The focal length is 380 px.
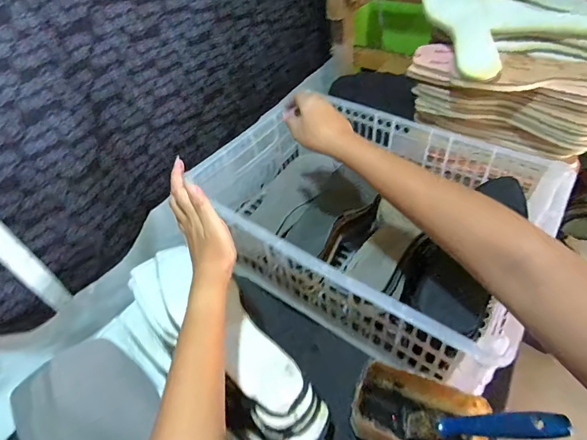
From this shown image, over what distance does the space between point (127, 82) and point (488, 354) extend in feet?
2.038

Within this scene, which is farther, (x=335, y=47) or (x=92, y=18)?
(x=335, y=47)

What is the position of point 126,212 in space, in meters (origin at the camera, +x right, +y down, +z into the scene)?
(-0.296, -0.015, 0.676)

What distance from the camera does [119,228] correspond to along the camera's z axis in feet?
2.178

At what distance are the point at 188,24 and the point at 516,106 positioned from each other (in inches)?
21.68

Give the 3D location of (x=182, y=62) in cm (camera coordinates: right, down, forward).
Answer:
(-20.5, -29.2, 69.0)

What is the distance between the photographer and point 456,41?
51.5 cm

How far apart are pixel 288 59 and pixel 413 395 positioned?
0.813 m

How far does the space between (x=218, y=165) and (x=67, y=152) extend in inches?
8.36

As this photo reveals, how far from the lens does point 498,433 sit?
357 millimetres

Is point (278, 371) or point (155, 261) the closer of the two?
point (278, 371)

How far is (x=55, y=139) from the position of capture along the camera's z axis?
515mm

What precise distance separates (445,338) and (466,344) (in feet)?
0.057

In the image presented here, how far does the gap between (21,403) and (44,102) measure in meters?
0.362

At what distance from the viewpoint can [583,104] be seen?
474 mm

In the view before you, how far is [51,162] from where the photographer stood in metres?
0.522

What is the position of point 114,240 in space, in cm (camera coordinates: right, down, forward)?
(-30.8, 3.5, 65.5)

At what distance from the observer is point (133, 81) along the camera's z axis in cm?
62.3

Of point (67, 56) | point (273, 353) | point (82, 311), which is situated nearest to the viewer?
point (273, 353)

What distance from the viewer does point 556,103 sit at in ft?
1.592

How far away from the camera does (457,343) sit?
1.169ft

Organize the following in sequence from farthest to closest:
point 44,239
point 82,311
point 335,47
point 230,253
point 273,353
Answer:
point 335,47 → point 82,311 → point 44,239 → point 273,353 → point 230,253

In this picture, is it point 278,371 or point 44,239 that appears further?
point 44,239
